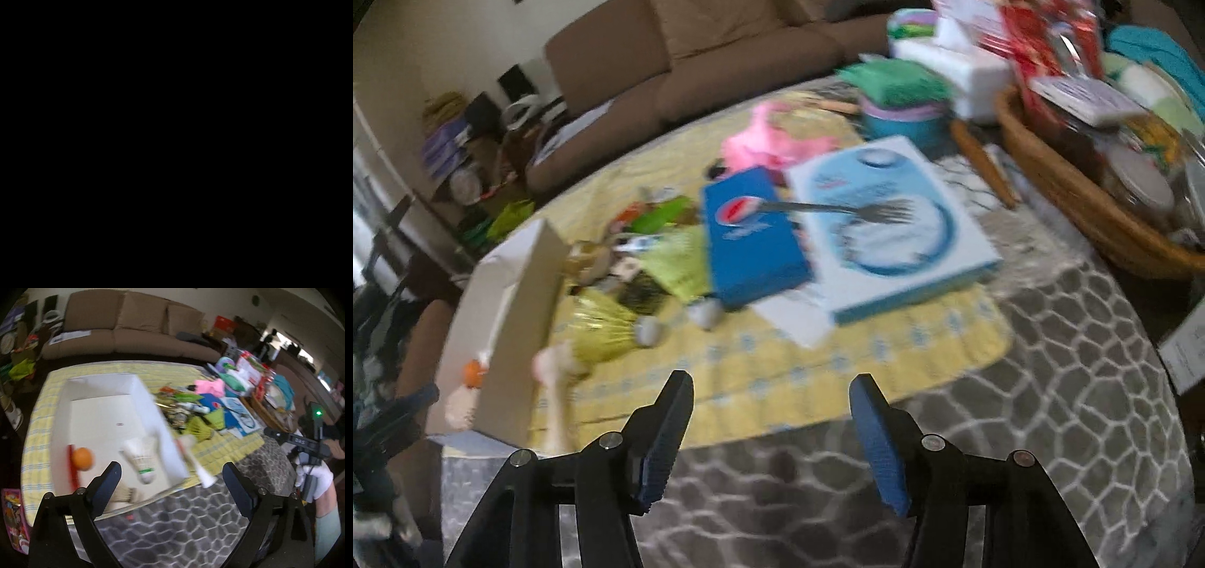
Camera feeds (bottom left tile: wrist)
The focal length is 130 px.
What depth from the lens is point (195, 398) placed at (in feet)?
1.419

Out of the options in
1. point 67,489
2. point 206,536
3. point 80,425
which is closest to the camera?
point 67,489

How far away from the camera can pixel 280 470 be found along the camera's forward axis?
38.0 cm

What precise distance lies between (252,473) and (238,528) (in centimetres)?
17.6

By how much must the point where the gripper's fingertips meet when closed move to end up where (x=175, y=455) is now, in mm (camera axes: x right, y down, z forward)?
(7, 12, 86)

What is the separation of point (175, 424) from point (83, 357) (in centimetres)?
89.6

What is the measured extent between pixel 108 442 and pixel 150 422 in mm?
104

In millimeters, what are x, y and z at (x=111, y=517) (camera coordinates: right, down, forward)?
(-102, 152, 170)

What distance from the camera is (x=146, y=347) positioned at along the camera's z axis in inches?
36.40

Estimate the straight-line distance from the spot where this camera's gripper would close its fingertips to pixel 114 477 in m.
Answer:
0.059

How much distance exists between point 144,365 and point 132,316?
1.013 metres

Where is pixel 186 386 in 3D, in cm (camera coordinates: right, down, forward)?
(5.9, -16.6, 52.0)

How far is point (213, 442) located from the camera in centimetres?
36.0

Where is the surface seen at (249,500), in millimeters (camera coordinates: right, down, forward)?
(48, 46, 64)

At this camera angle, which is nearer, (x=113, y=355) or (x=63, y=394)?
(x=63, y=394)

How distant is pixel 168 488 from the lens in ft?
0.719

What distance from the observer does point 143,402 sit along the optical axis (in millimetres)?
314

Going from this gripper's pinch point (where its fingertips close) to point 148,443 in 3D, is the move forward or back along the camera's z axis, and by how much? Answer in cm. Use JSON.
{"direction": "forward", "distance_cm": 9.9}

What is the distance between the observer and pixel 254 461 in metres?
0.364

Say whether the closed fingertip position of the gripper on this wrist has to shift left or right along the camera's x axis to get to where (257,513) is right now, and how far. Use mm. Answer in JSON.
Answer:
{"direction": "right", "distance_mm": 46}

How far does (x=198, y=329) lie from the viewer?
1443mm

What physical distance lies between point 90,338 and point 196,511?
115.3 cm

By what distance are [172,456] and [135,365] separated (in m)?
0.460

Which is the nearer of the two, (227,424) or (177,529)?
(177,529)

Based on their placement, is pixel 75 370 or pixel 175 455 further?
pixel 75 370

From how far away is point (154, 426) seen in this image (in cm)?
27.6

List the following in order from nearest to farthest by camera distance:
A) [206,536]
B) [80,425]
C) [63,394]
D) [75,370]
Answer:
1. [206,536]
2. [63,394]
3. [80,425]
4. [75,370]
